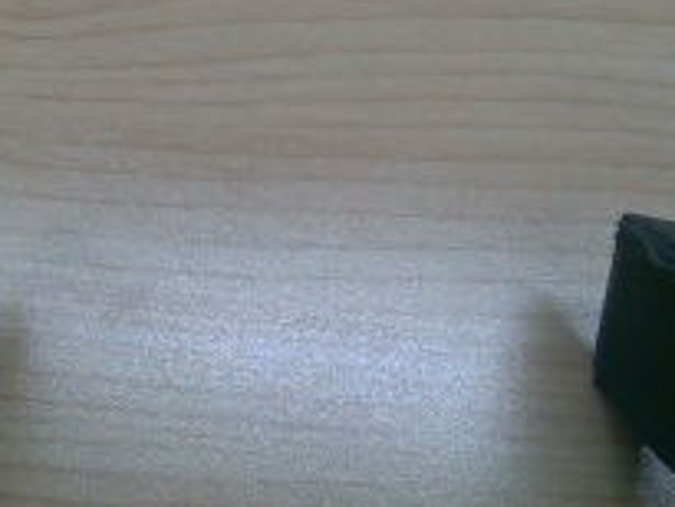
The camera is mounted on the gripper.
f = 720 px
* **camera-to-point at (492,479) distance (centimeters):** 10.3
* **the point at (488,403)/the point at (528,80) closer to camera:** point at (488,403)
* **camera range to the point at (574,159) (centimeters):** 12.5
* **lens-to-point at (574,245) distance (centimeters):** 11.9
* **the point at (574,245) to the point at (488,403) straight line (centimeters):** 3.0
* **sensor-to-point at (153,311) distance (centimeters):** 10.5
* **Distance (the point at (51,80), the point at (153,311)) (centimeters):** 4.7
